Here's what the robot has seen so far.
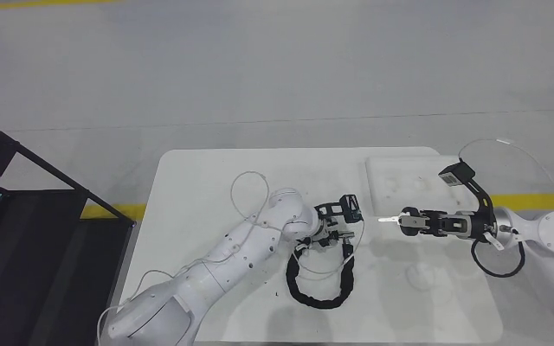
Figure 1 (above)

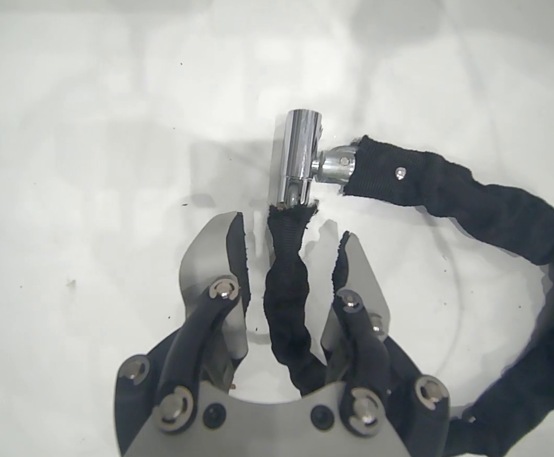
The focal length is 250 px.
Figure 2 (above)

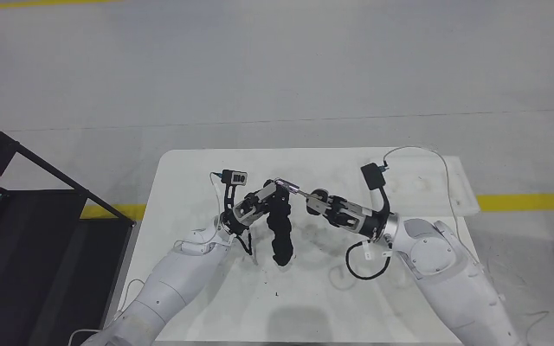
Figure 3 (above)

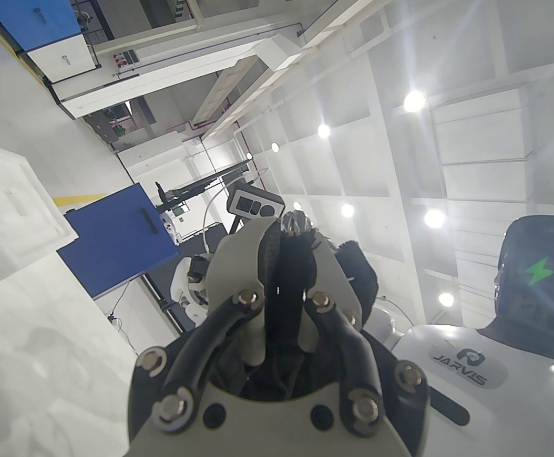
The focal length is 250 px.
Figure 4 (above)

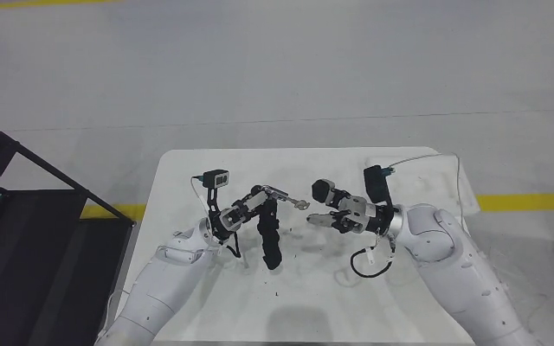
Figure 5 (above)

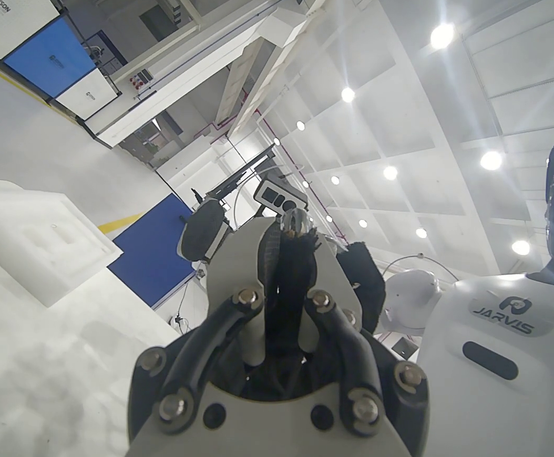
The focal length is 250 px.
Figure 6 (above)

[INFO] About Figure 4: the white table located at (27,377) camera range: 25.7 cm
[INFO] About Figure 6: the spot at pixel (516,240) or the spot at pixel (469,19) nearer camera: the spot at pixel (469,19)
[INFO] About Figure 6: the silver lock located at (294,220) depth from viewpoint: 12.5 cm
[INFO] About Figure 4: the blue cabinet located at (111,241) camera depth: 117.9 cm
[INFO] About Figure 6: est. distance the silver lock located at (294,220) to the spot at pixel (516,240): 473.6 cm
